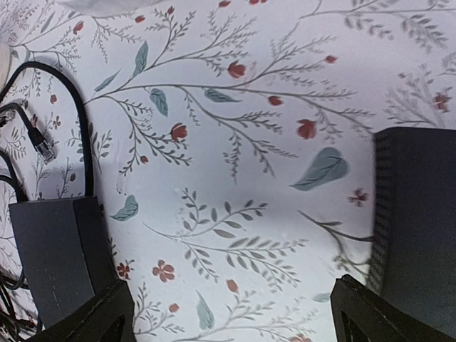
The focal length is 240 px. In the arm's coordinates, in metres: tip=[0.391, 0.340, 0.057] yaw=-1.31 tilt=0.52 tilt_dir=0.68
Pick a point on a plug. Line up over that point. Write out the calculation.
Plug: pixel (41, 146)
Where the gripper would land: (250, 259)
Offset right in the picture ~ -0.176 m
Offset up in the picture ~ 0.080 m
Picture right, in the arm's axes = (cos(yaw), sin(yaw)) = (cos(-1.31), sin(-1.31)) = (0.258, -0.966)
Picture up, in the arm's axes = (-sin(yaw), cos(yaw)) = (0.966, 0.258)
Move = offset right * picture right + offset up * picture up = -0.176 * (0.258, -0.966) + 0.080 * (0.966, 0.258) = (0.032, 0.191) m
New position = tip + move = (0.391, 0.340) + (0.032, 0.191) = (0.423, 0.531) m
Length of the move = sqrt(0.032**2 + 0.191**2) = 0.194 m
Already lined up (within 0.02 m)? 0.194 >= 0.02, so no
